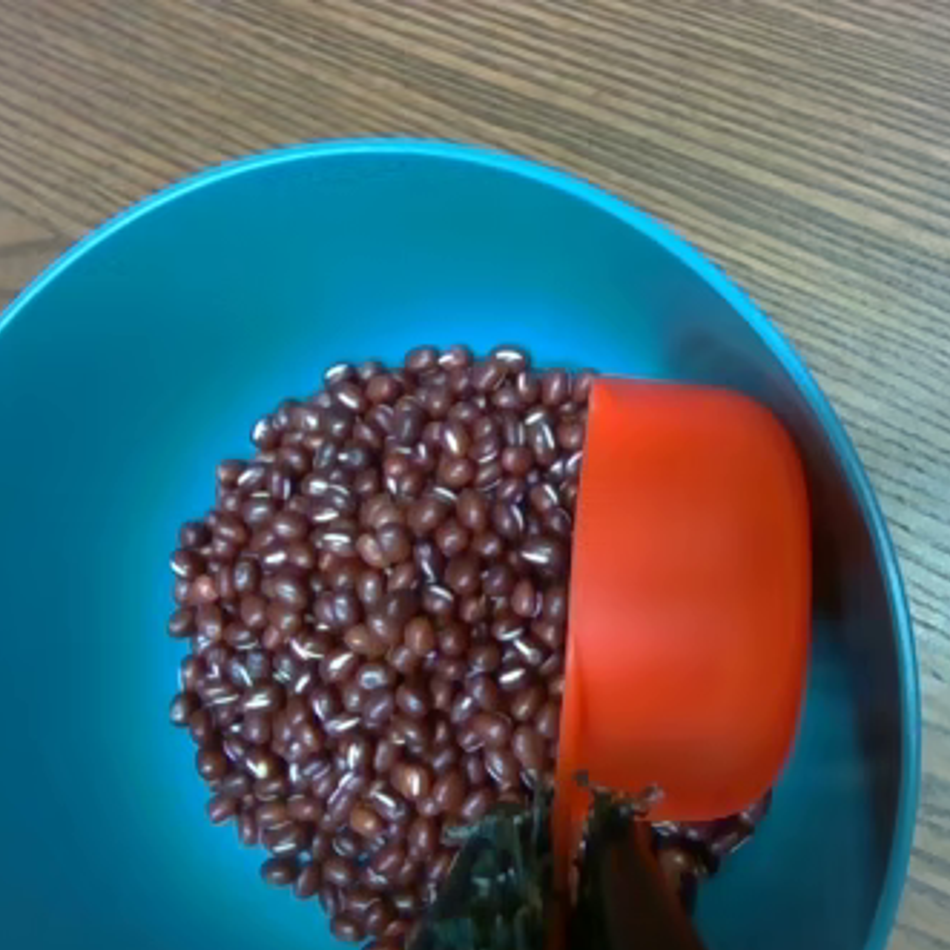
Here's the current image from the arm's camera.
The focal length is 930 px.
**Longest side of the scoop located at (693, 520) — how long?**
That's around 5.7 cm.

